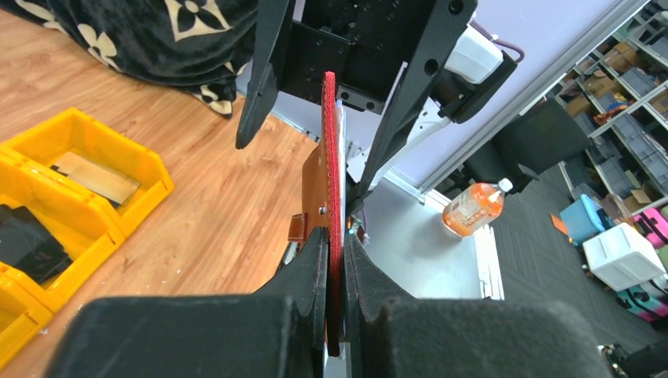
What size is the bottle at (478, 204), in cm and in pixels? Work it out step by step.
Actual size ≈ 20.6 cm
Edge pixels: (447, 228), (510, 181)
Apparent size = √((510 - 447)² + (228 - 181)²) = 79 px
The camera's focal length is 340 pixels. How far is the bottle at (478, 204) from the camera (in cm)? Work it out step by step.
Distance = focal length · actual size / apparent size = 340 · 20.6 / 79 = 88.7 cm
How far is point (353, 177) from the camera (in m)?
0.64
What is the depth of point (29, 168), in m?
0.42
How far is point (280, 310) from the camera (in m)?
0.04
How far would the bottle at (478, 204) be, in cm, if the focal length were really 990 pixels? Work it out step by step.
Distance = focal length · actual size / apparent size = 990 · 20.6 / 79 = 258.2 cm
